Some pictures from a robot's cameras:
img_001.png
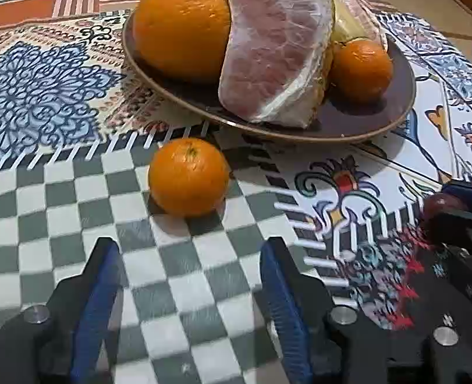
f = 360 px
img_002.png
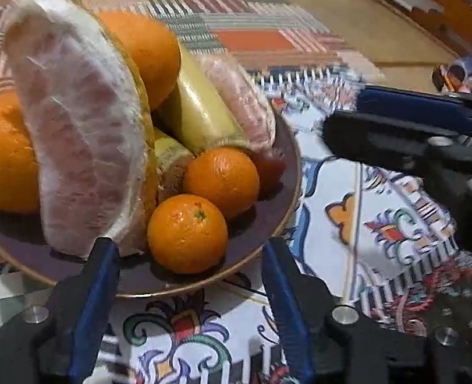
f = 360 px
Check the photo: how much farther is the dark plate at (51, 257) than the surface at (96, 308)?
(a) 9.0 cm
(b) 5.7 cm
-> b
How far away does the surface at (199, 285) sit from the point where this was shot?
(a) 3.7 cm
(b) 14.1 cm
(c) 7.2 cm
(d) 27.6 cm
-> b
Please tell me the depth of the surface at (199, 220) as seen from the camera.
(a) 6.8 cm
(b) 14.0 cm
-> b
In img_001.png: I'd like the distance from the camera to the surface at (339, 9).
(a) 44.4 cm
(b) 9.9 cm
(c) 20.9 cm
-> c
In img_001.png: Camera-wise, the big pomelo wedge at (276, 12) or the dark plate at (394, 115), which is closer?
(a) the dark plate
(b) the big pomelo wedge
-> b
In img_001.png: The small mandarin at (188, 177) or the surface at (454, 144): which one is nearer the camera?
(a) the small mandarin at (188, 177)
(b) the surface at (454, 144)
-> a
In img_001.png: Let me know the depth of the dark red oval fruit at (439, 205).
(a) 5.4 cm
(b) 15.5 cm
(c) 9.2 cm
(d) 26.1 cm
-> b
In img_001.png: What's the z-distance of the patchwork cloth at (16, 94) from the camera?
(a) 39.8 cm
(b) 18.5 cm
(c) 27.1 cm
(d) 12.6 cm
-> b
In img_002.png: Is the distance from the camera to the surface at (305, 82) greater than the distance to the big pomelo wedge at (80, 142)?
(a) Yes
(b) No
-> a
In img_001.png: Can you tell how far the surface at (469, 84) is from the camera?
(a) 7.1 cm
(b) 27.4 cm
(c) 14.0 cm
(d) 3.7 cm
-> b
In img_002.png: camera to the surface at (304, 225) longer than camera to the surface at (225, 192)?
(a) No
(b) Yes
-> b
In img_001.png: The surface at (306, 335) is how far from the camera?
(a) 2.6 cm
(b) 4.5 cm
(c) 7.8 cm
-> c
